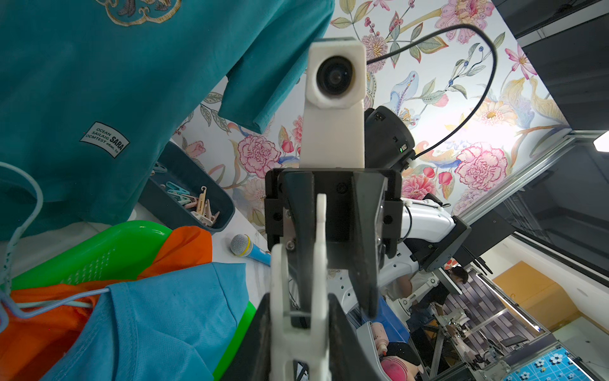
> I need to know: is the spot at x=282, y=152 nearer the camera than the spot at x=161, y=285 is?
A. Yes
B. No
B
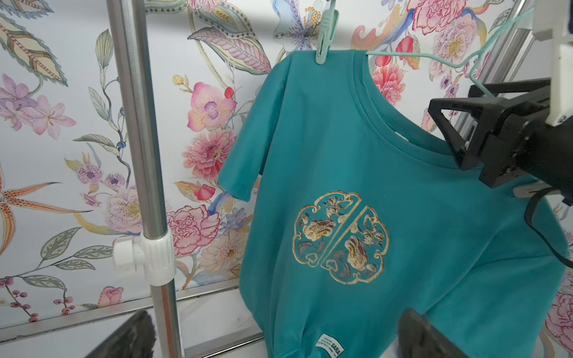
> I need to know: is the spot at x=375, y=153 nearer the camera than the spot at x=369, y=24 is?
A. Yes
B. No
A
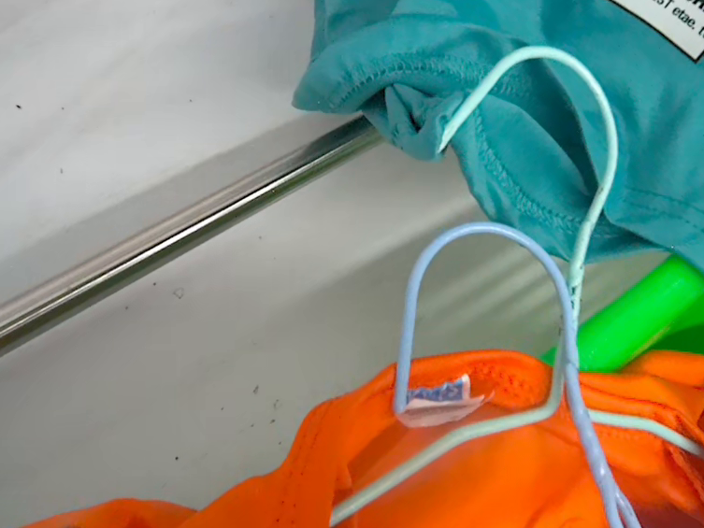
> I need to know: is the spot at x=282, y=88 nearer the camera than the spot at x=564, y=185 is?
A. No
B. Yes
A
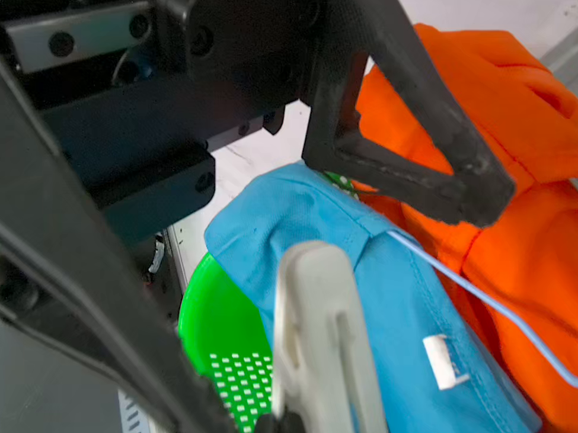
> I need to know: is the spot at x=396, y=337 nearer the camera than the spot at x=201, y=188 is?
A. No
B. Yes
A
